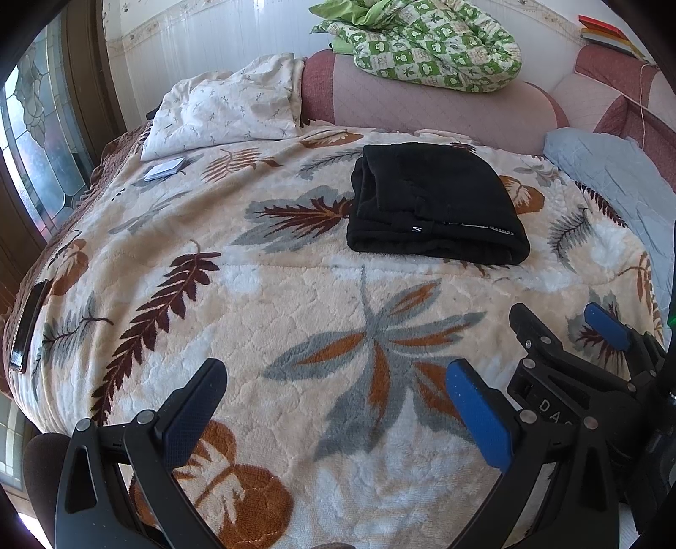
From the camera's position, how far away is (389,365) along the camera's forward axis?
171mm

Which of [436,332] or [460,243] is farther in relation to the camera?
[460,243]

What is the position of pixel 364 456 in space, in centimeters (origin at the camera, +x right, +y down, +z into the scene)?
(1.7, 10.4, 13.1)

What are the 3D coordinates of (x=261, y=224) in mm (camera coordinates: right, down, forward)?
(-85, -68, 281)

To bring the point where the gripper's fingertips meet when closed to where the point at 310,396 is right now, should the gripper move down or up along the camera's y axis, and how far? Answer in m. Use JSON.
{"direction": "down", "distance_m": 0.038}

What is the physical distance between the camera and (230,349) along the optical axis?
0.590 ft

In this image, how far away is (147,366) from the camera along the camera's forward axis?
16.3 centimetres

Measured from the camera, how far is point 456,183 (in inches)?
9.62

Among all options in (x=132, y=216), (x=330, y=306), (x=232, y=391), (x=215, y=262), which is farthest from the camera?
(x=132, y=216)

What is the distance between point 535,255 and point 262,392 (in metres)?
0.318

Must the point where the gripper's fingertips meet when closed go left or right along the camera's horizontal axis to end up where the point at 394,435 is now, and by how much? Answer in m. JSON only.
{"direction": "right", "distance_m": 0.036}

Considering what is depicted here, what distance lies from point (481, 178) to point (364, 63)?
418 millimetres

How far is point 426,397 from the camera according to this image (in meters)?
0.154

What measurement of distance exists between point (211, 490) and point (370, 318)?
172 mm

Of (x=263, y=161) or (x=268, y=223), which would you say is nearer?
(x=268, y=223)

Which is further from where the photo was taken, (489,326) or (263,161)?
(263,161)

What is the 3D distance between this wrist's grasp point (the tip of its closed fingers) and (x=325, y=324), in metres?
0.064

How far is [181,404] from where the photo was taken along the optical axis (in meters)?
0.063

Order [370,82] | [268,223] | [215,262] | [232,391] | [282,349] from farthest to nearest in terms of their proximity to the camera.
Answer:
[370,82] → [268,223] → [215,262] → [282,349] → [232,391]

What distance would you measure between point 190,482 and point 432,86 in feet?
2.452

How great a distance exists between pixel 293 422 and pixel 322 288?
110mm

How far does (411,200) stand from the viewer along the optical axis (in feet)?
0.751

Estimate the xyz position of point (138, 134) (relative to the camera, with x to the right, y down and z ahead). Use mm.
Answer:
(-549, -416, 471)

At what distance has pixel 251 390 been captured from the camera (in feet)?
0.523

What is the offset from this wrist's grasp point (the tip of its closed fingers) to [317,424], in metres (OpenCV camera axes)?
(-0.012, 0.053, 0.015)

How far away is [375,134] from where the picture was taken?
1.594 ft

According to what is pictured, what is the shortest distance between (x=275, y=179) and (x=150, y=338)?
0.274m
